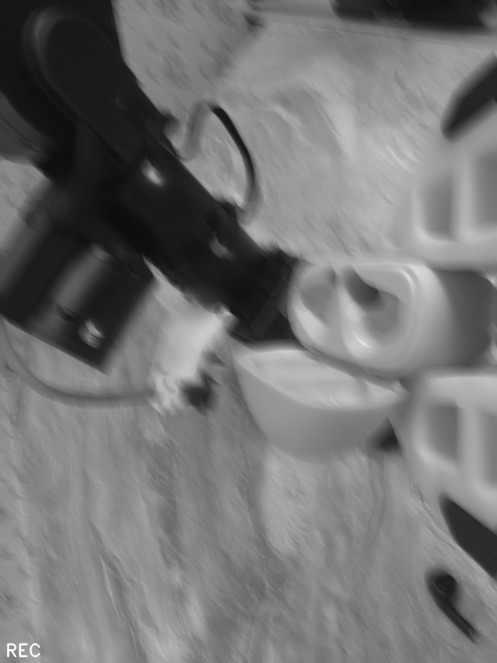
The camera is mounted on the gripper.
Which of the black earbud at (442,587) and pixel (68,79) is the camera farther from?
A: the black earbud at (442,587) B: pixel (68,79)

A

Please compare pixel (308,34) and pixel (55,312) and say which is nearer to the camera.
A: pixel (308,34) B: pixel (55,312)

B

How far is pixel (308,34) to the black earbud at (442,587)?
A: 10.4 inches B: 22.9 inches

B

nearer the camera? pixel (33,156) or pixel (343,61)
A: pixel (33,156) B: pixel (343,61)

A

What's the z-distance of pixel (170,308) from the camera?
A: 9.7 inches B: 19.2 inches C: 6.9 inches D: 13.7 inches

B

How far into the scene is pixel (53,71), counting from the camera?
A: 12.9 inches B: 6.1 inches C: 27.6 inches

B

